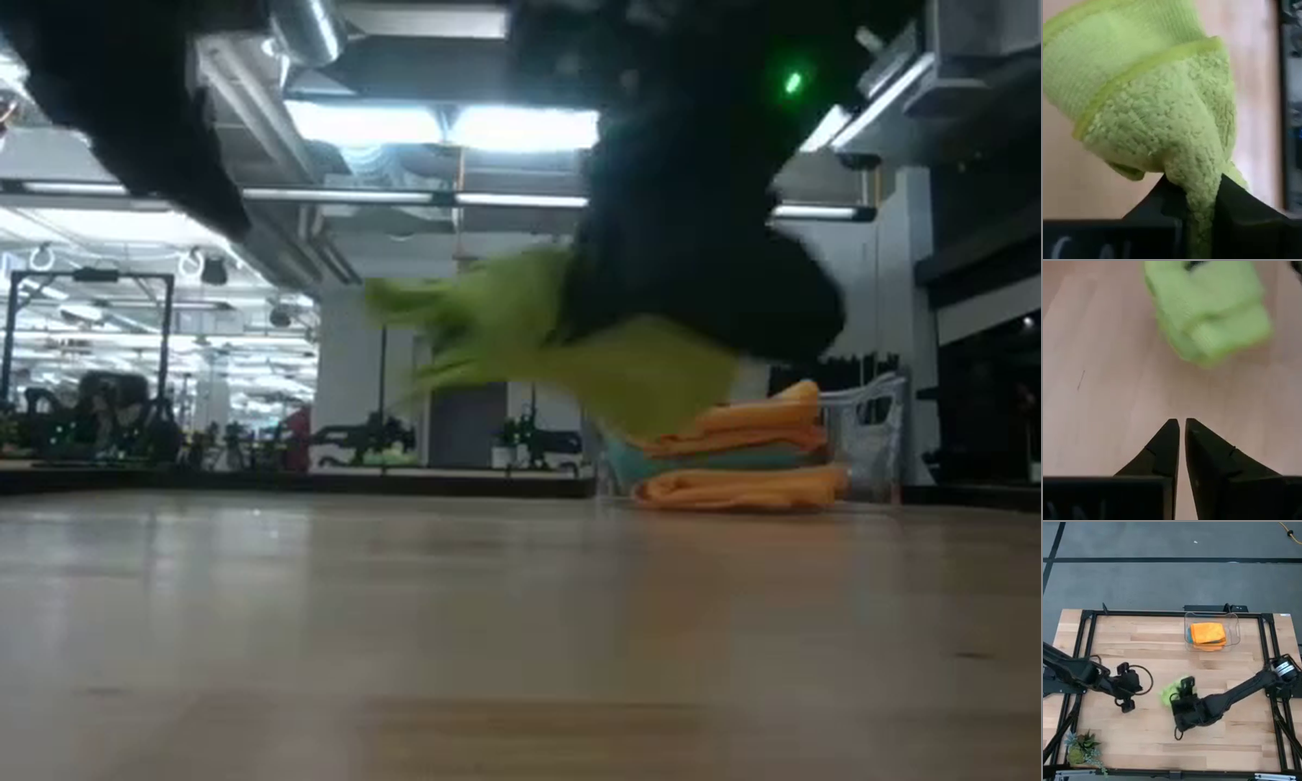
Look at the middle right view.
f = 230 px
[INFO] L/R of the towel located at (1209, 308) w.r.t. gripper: right
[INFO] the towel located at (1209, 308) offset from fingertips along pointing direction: 76 millimetres
